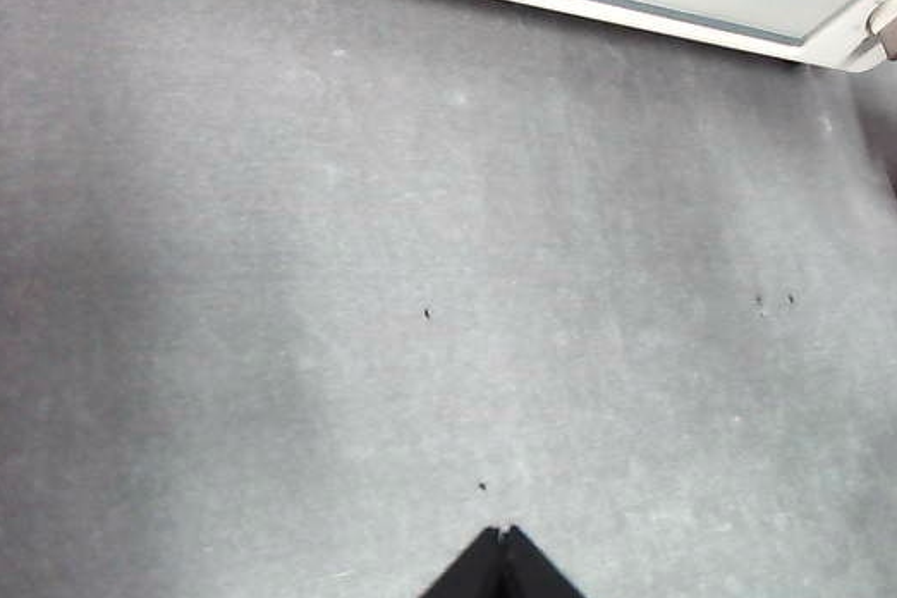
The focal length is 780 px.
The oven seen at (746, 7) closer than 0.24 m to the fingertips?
no
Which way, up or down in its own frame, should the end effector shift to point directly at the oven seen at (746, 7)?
up
